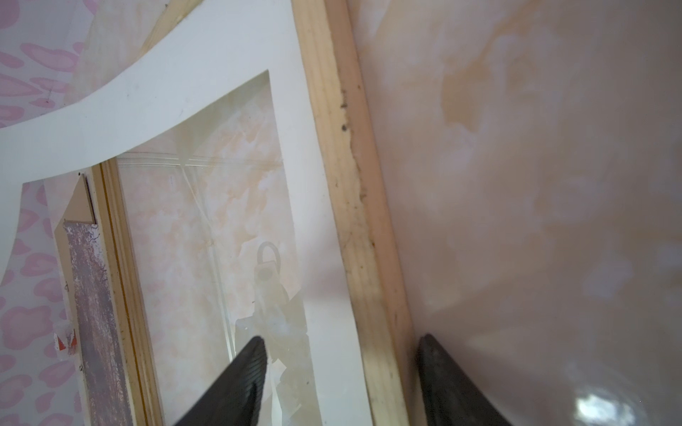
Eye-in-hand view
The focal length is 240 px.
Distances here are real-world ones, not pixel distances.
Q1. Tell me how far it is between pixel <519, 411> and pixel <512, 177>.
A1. Close to 73 mm.

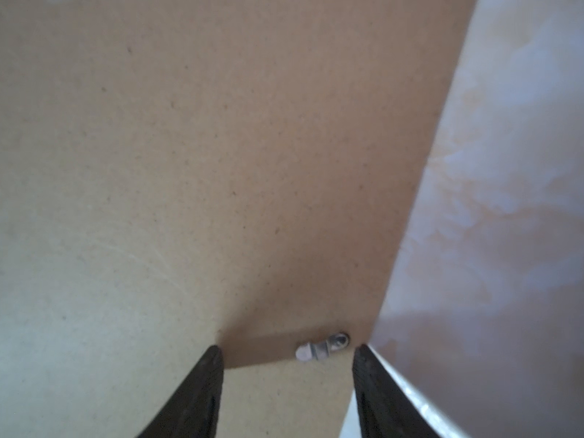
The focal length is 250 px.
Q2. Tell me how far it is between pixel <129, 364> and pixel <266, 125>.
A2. Close to 102 mm.

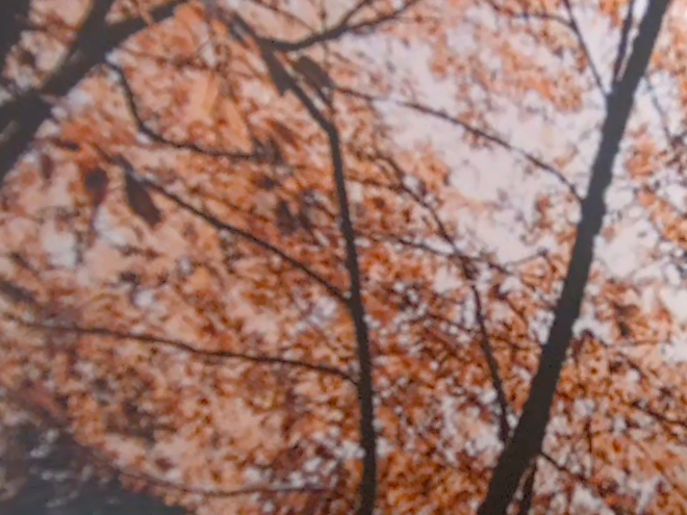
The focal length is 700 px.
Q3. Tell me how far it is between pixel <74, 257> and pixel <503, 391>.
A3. Close to 57 mm.

